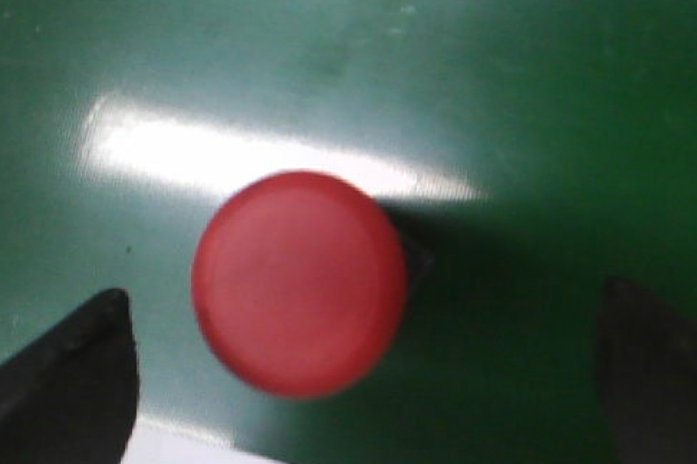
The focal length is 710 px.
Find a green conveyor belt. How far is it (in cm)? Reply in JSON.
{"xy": [482, 76], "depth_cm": 19.8}
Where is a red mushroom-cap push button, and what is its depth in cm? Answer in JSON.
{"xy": [299, 283], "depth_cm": 11.9}
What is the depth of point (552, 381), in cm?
18.7
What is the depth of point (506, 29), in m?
0.199
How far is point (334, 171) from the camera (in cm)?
20.0
